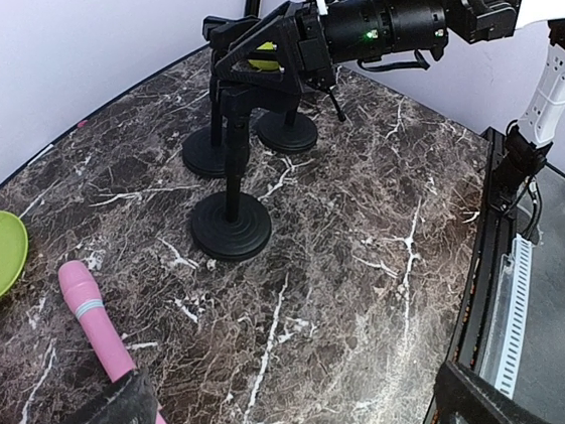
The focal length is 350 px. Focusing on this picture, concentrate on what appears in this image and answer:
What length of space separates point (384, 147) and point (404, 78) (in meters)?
0.308

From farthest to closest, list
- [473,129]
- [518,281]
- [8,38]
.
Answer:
[473,129] > [518,281] > [8,38]

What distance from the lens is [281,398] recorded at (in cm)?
34.5

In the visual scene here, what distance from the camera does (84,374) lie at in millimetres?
320

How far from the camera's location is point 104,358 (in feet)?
1.021

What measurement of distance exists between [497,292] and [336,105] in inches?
17.73

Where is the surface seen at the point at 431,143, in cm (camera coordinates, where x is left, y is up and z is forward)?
(-30.9, 14.2, 66.4)

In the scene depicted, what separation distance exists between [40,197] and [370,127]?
607mm

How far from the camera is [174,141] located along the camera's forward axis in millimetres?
555

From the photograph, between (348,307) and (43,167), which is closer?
(348,307)

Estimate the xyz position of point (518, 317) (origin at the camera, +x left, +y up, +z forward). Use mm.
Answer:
(-368, -167, 437)

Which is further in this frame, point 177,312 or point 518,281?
point 518,281

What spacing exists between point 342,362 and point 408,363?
8.7 cm

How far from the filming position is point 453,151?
2.176ft

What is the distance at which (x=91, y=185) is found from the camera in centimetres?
47.6

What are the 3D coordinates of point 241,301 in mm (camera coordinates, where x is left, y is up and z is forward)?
(50, -108, 408)

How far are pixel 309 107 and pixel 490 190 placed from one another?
399mm

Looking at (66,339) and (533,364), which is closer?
(66,339)

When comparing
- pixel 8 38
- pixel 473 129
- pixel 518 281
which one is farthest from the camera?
pixel 473 129

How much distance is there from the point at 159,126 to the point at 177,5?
31.2 centimetres

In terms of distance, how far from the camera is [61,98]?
514 millimetres

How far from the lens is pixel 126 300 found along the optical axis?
1.258 ft

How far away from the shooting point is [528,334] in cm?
42.0
